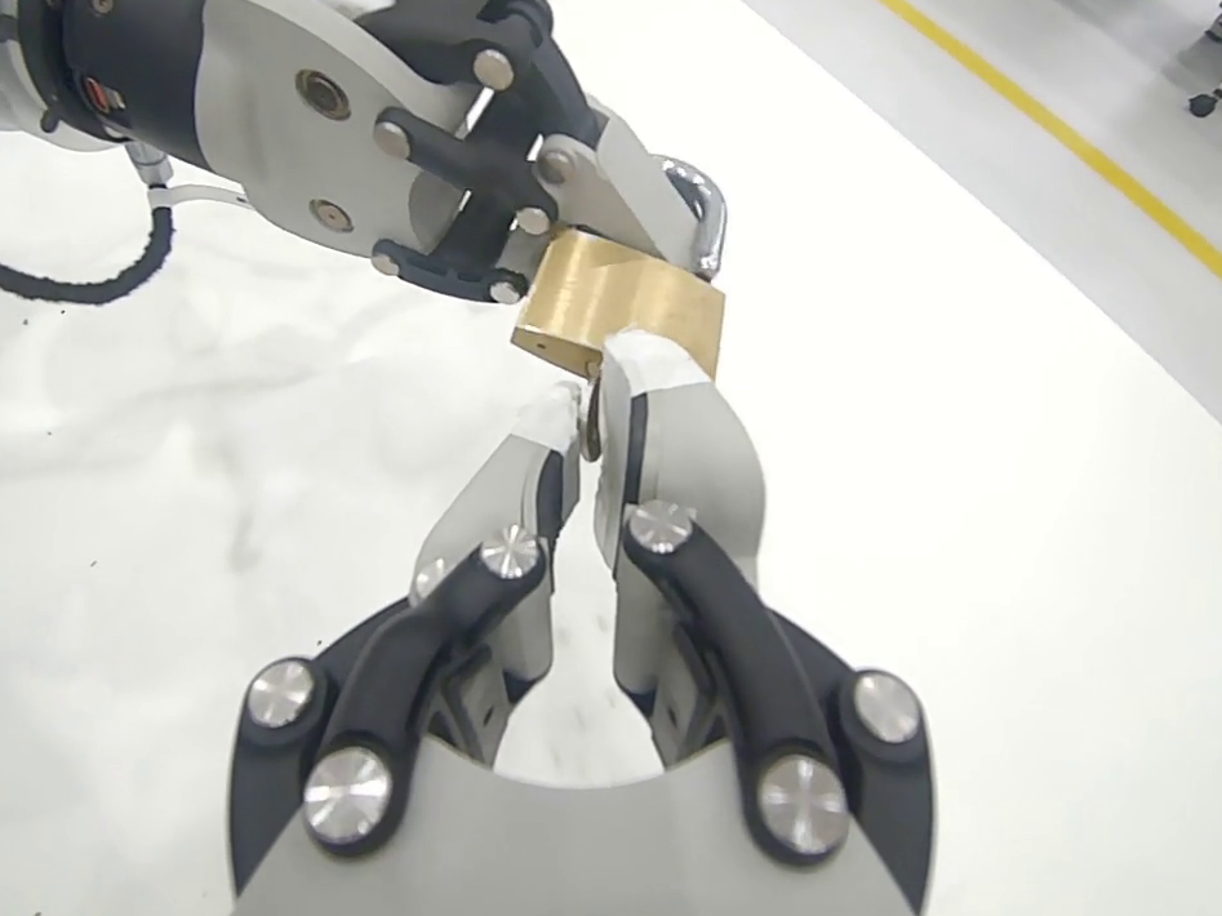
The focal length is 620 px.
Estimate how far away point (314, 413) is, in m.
0.291
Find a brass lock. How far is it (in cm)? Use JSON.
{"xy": [621, 308], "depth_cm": 14.0}
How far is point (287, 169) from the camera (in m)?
0.145
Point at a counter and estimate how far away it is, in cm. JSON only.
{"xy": [1011, 530], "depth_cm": 28.2}
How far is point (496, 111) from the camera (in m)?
0.128
